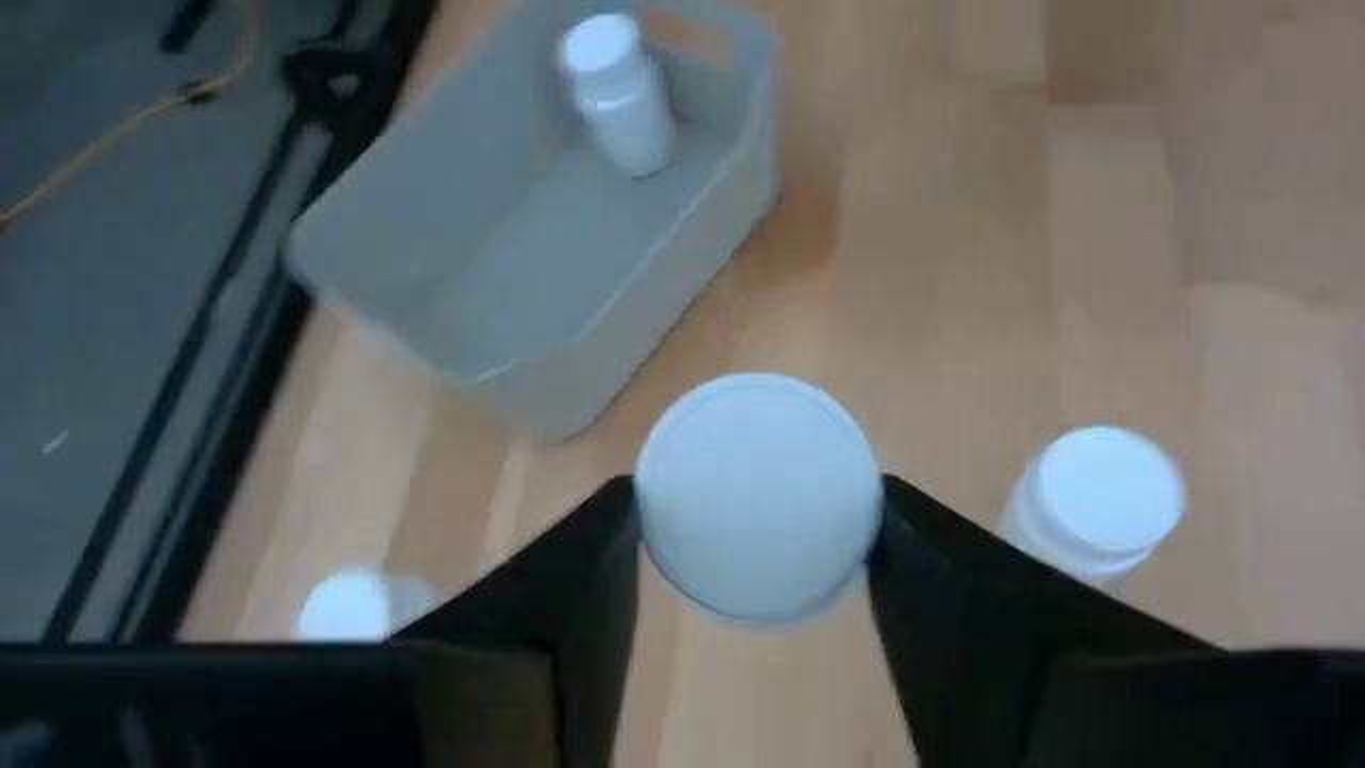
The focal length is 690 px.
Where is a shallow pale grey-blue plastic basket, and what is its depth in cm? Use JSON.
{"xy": [523, 263], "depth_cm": 36.1}
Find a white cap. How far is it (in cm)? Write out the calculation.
Pixel: (756, 470)
Endpoints: (670, 409), (845, 584)
Span in the image = √((845 - 670)² + (584 - 409)²) = 247 px
Real span ≈ 3.4 cm
Distance from the camera = focal length · real span / span in the image = 690 · 3.4 / 247 = 9.5 cm
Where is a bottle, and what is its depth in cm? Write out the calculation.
Pixel: (608, 71)
Endpoints: (579, 112), (660, 78)
Span in the image = √((660 - 579)² + (112 - 78)²) = 88 px
Real span ≈ 4.0 cm
Distance from the camera = focal length · real span / span in the image = 690 · 4.0 / 88 = 31.4 cm
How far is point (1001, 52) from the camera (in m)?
0.338
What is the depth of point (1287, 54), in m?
0.296
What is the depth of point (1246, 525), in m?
0.229
